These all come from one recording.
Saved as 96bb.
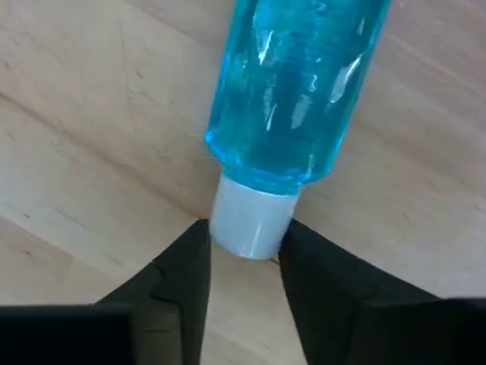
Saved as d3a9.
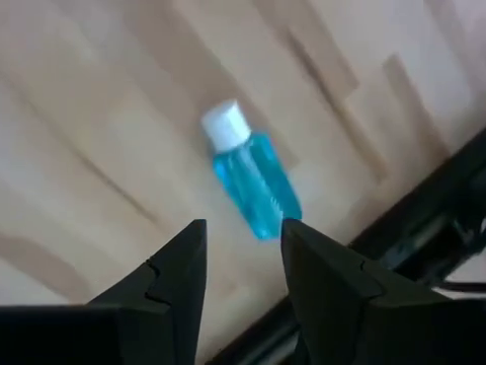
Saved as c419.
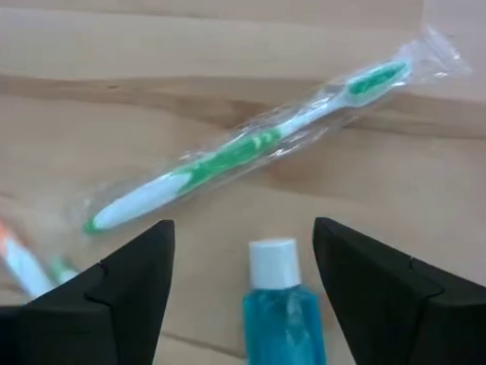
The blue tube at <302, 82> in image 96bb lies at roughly 7.9 cm from the camera.
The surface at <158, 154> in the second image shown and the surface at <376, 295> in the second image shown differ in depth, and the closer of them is the surface at <376, 295> in the second image shown.
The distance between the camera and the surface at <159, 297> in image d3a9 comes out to 5.9 cm.
